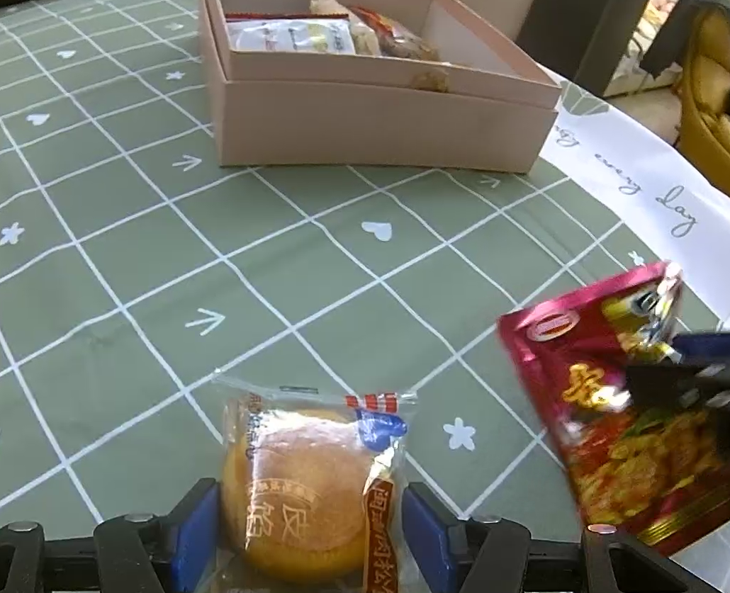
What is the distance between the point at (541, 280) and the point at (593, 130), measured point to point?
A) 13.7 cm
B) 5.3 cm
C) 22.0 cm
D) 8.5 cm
C
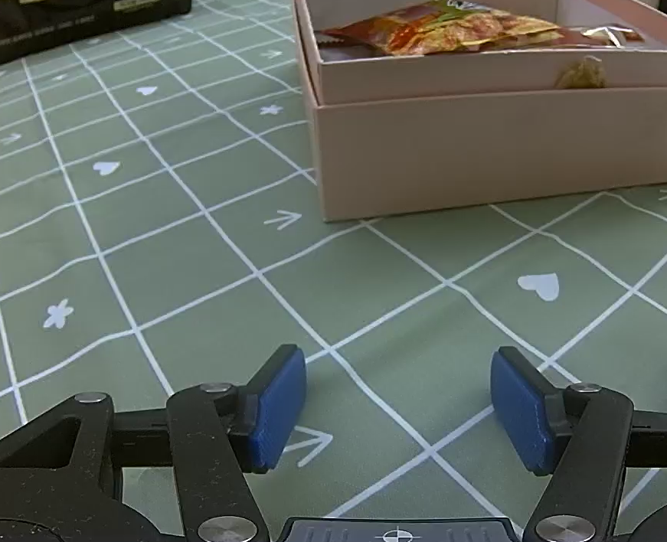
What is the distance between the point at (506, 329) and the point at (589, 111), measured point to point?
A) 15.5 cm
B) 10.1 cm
B
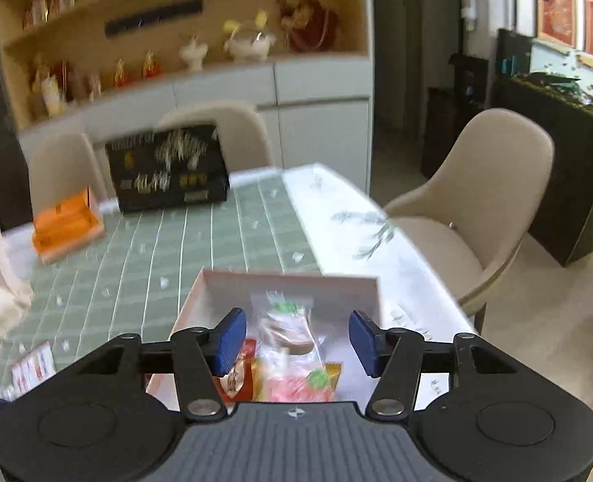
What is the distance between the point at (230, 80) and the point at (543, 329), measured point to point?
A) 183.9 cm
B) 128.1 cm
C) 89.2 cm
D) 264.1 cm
A
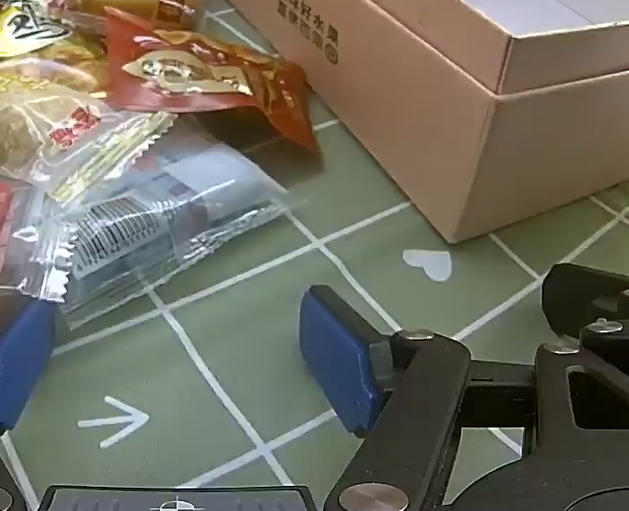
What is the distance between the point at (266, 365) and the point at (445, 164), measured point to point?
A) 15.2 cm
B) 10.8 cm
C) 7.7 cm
C
